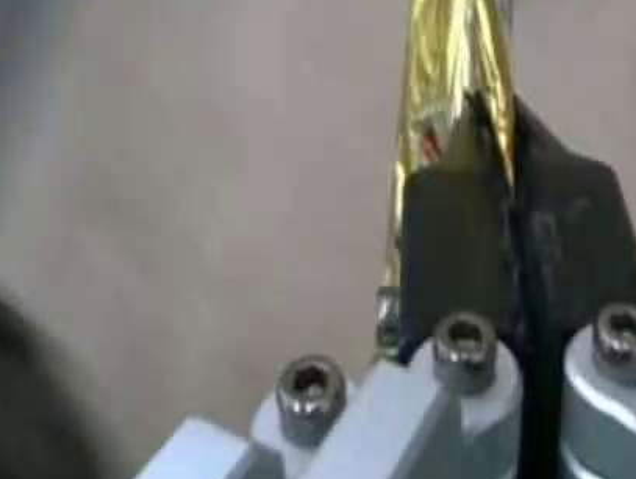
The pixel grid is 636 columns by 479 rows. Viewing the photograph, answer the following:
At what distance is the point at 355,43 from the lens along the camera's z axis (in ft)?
1.417

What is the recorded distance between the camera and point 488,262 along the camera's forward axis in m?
0.103

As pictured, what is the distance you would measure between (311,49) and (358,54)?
3.4cm

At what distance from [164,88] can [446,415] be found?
0.447 metres

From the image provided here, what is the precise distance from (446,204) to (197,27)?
1.371 feet

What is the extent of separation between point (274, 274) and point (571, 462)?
1.074 ft

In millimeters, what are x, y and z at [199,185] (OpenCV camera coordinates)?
(-68, -25, 462)

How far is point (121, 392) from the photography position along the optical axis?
44.8 centimetres

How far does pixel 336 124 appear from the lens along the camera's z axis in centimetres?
42.1

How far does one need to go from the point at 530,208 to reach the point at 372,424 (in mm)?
44

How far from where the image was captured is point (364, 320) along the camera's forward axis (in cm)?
37.6

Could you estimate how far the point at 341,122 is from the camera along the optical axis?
0.420 meters

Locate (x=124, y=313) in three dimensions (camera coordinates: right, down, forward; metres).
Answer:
(-0.109, 0.031, 0.463)

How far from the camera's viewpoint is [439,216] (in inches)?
4.37

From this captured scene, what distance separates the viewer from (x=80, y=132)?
1.757 feet

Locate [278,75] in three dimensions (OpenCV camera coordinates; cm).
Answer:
(-2.2, -7.3, 45.4)

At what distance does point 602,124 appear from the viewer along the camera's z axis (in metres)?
0.337
